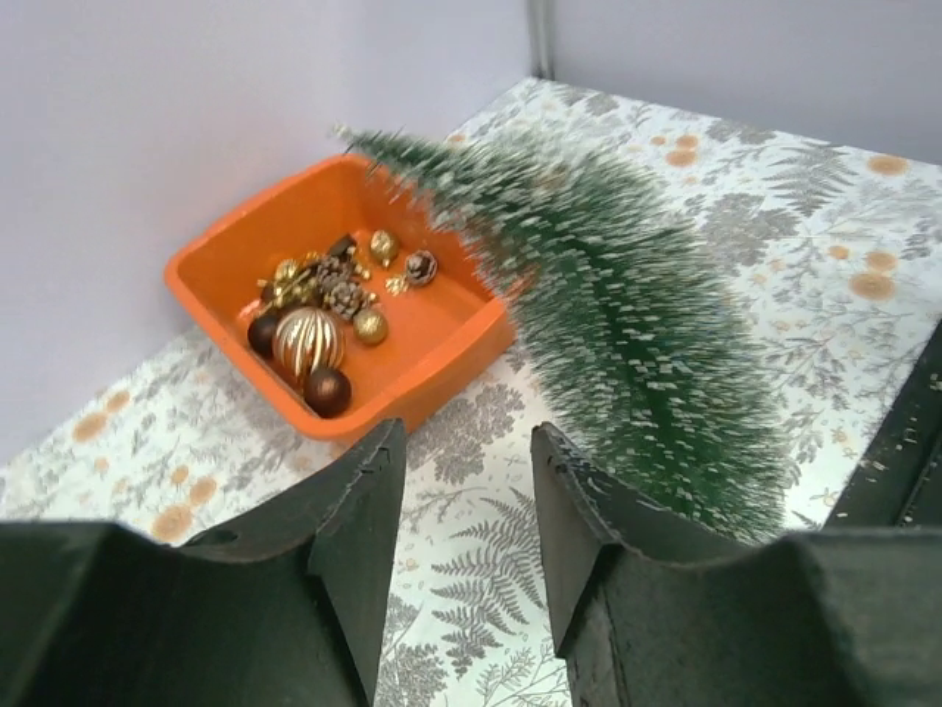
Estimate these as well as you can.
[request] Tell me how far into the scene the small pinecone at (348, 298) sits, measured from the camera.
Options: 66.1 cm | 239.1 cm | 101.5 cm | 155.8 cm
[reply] 66.1 cm
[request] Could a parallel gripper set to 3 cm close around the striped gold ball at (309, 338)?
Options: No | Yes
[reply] No
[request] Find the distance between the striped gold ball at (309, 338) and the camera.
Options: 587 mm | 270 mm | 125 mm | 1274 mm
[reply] 587 mm
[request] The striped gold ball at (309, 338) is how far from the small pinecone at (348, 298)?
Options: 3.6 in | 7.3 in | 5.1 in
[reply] 3.6 in
